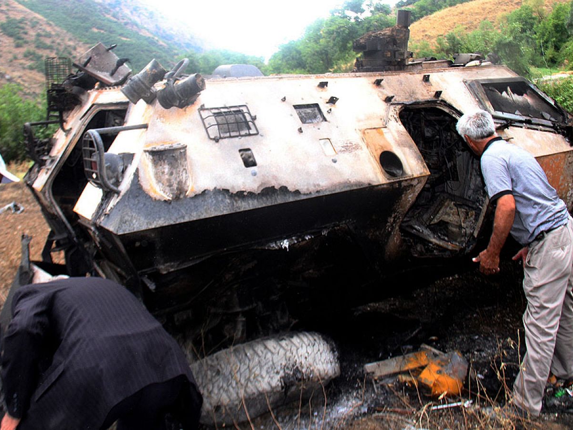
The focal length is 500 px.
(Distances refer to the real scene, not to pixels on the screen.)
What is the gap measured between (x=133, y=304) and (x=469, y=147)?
8.43 ft

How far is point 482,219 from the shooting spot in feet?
11.9

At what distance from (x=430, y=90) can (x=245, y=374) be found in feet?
9.05

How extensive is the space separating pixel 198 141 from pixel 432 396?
7.68ft

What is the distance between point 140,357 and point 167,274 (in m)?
0.95

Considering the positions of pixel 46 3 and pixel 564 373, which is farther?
pixel 46 3

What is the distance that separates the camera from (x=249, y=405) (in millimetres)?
3281

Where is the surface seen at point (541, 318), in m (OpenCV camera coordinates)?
(1.51, 0.62, 3.00)

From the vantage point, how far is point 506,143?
312cm

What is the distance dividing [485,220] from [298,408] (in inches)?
75.2

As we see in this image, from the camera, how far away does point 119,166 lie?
9.68ft

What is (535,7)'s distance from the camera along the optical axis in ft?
103

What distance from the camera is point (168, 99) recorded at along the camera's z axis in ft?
10.6

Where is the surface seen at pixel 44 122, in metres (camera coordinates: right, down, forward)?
(-2.33, -0.89, 4.71)

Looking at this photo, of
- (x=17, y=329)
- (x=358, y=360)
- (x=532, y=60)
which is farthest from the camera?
(x=532, y=60)

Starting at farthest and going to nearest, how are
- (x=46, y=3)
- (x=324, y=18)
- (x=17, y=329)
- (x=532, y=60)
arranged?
(x=46, y=3)
(x=324, y=18)
(x=532, y=60)
(x=17, y=329)

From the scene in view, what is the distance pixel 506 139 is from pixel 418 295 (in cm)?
172

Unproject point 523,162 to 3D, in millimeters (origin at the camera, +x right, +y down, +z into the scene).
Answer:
(1421, -314, 3032)

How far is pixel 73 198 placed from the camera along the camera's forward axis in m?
4.95

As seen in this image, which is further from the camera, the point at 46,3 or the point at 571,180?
the point at 46,3

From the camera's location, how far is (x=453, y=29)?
34956mm

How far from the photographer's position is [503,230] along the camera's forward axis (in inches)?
116

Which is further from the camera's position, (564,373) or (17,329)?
(564,373)
